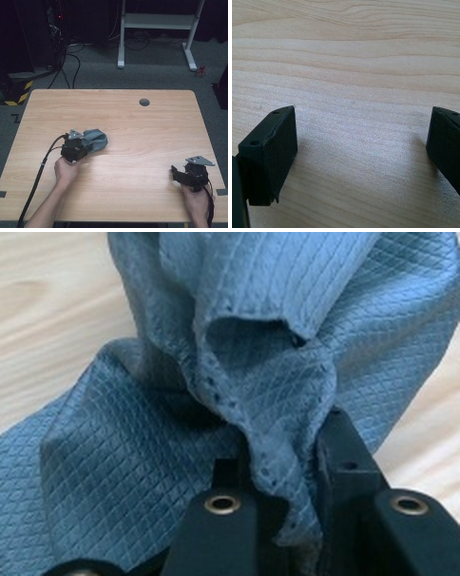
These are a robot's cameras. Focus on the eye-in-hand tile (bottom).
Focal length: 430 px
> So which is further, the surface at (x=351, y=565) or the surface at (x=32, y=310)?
The surface at (x=32, y=310).
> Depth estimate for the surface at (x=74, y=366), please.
Around 148 mm.
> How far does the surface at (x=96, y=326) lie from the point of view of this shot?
Around 158 mm.
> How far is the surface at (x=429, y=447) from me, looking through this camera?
Around 149 mm.
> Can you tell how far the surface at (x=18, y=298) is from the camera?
Around 160 mm.
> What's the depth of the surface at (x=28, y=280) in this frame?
Around 165 mm.
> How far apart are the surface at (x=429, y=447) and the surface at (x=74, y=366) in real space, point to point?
Around 125 mm.
